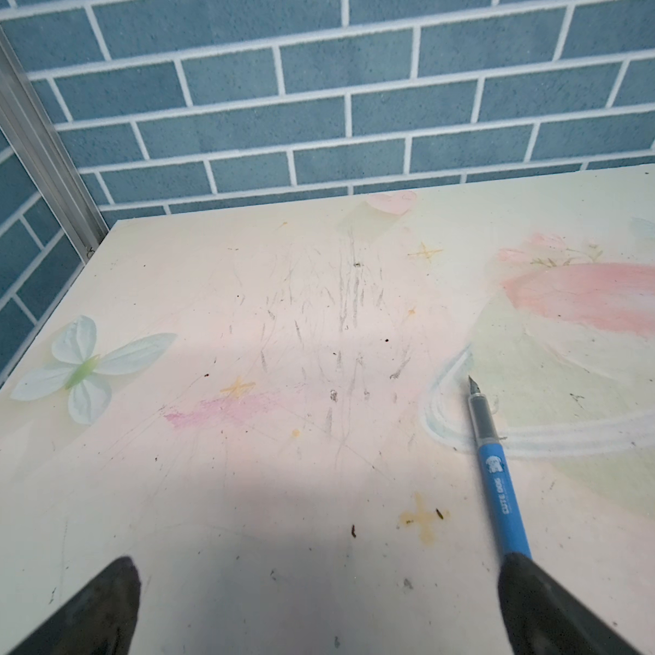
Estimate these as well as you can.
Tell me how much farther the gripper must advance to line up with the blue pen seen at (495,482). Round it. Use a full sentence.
For the fingertips to be even with the blue pen seen at (495,482), the arm must advance 7 cm.
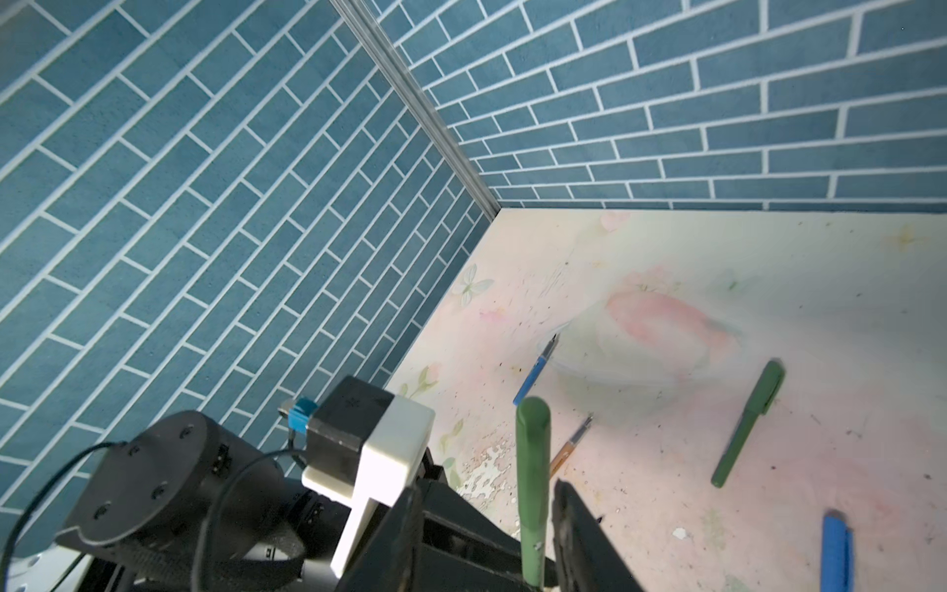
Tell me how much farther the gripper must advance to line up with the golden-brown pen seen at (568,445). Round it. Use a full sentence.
For the fingertips to be even with the golden-brown pen seen at (568,445), the arm must advance 25 cm.
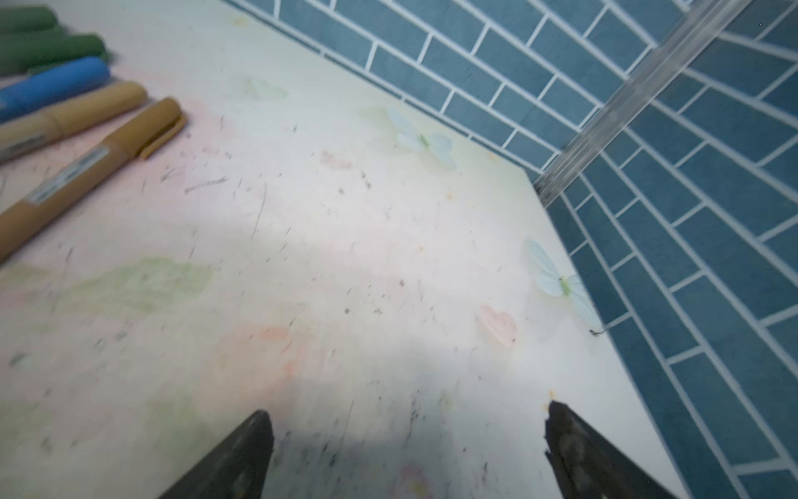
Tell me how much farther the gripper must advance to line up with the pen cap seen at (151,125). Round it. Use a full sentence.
For the fingertips to be even with the pen cap seen at (151,125), the arm must advance 13 cm.
